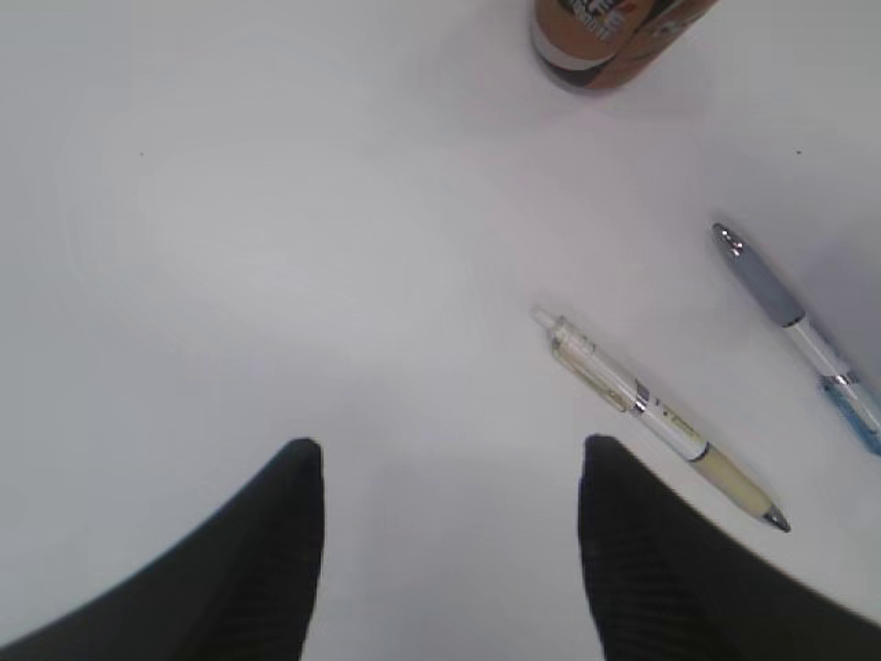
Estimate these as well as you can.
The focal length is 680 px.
distance left right from fingers to the coffee bottle near (613, 33)? No need to be exact.
Right 2 inches
Quick check: fingertips to the blue pen near (805, 332), along the approach axis, how far? No need to be exact.
7 inches
Does the extended centerline of the gripper come within 2 inches of the yellow pen near (661, 428)?
No
so is the blue pen near (805, 332) left of the tool tip or what
No
how far ahead along the gripper direction is the yellow pen near (661, 428)
No need to be exact.
6 inches
